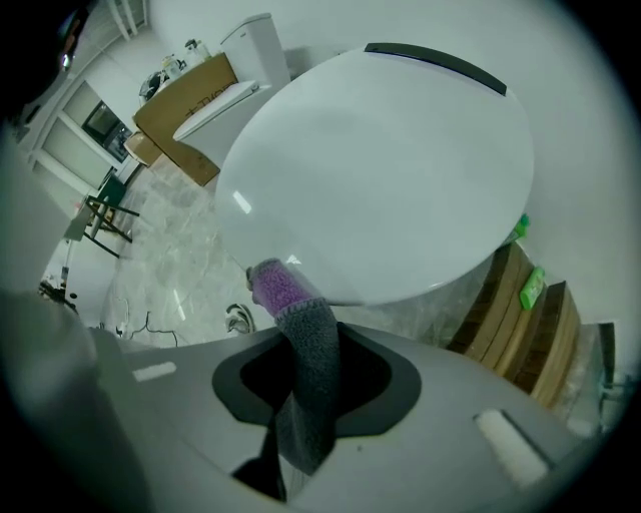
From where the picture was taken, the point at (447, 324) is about 421 mm away.
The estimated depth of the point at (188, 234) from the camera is 731 mm.
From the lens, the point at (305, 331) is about 80 mm away.
